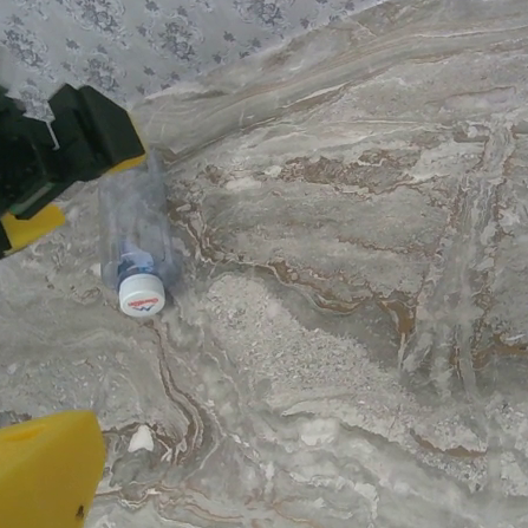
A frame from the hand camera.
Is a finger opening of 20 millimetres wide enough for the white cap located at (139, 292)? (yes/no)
no

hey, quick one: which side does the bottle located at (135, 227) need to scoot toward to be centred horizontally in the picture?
right

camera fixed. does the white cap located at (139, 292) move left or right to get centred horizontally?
right

